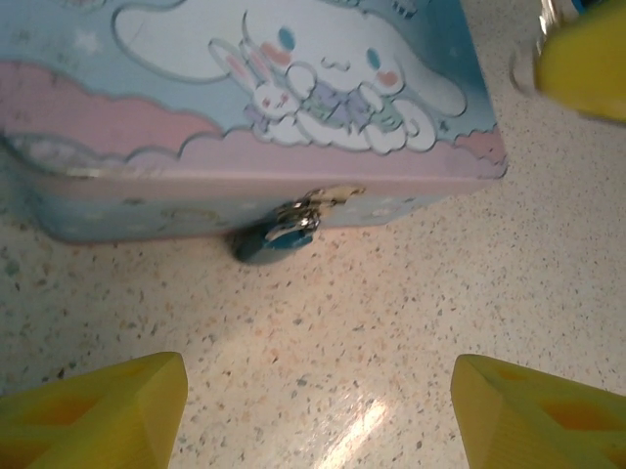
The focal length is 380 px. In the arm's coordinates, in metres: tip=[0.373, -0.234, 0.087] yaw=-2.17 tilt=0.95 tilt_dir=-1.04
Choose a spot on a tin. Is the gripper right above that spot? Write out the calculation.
Tin: at (197, 108)
Going straight down, the gripper lands at: (225, 373)
Gap right in the image ≈ -0.037 m
Gap up in the image ≈ 0.062 m
Image right, in the arm's axes = (cos(yaw), sin(yaw)) = (cos(-2.17), sin(-2.17)) = (-0.564, -0.826)
Image up, in the arm's axes = (-sin(yaw), cos(yaw)) = (0.826, -0.564)
Move = gap right × image right + gap up × image up = -0.037 × (-0.564, -0.826) + 0.062 × (0.826, -0.564) = (0.072, -0.004) m
Target = tip + move = (0.373, -0.234) + (0.072, -0.004) = (0.445, -0.238) m
Distance to move = √(0.072² + (-0.004)²) = 0.072 m
Lined up (within 0.02 m)? 0.072 ≥ 0.02, so no
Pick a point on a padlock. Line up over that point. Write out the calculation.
Padlock: at (278, 234)
Going straight down, the gripper lands at: (225, 373)
Gap right in the image ≈ 0.006 m
Gap up in the image ≈ 0.050 m
Image right, in the arm's axes = (cos(yaw), sin(yaw)) = (cos(-2.17), sin(-2.17)) = (-0.564, -0.826)
Image up, in the arm's axes = (-sin(yaw), cos(yaw)) = (0.826, -0.564)
Move = gap right × image right + gap up × image up = 0.006 × (-0.564, -0.826) + 0.050 × (0.826, -0.564) = (0.038, -0.033) m
Target = tip + move = (0.373, -0.234) + (0.038, -0.033) = (0.411, -0.267) m
Distance to move = √(0.038² + (-0.033)²) = 0.050 m
Lined up before moving (within 0.02 m)? 0.050 ≥ 0.02, so no
